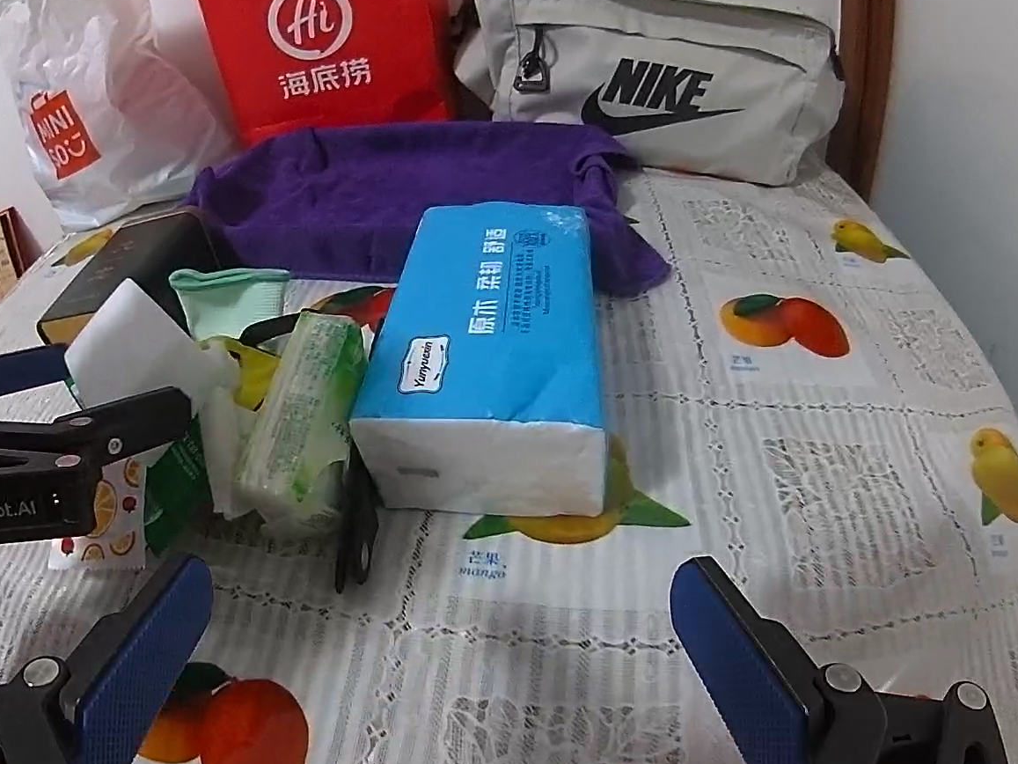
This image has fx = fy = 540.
Operator: Is the blue tissue pack at pixel column 476, row 409 too wide to grasp if the fingers open to 0.19 metres?
Options: No | Yes
Robot: No
Operator: If someone dragged the purple towel at pixel column 315, row 202 to the blue tissue pack at pixel column 476, row 409, would that drag bring the object closer to the camera or farther from it?
Options: closer | farther
Robot: closer
Operator: Assuming the blue tissue pack at pixel column 476, row 409 stays put, should the purple towel at pixel column 315, row 202 be carried down or up in the picture to reach it?
Options: up | down
Robot: down
Operator: Relative position in the image: is the blue tissue pack at pixel column 476, row 409 right or left of the purple towel at pixel column 315, row 202?
Options: left | right
Robot: right
